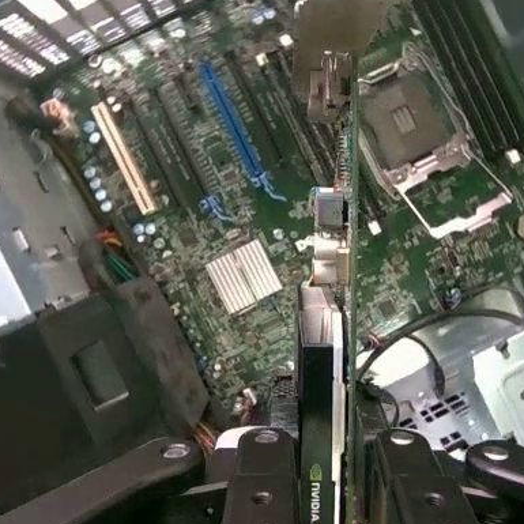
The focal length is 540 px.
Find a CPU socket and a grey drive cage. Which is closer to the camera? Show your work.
CPU socket: at (422, 132), depth ≈ 39.8 cm
Grey drive cage: at (517, 388), depth ≈ 32.4 cm
Compare the depths: 32.4 < 39.8
Closer: grey drive cage
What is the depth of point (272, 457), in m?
0.10
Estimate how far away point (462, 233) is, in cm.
40.3
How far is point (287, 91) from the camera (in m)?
0.39
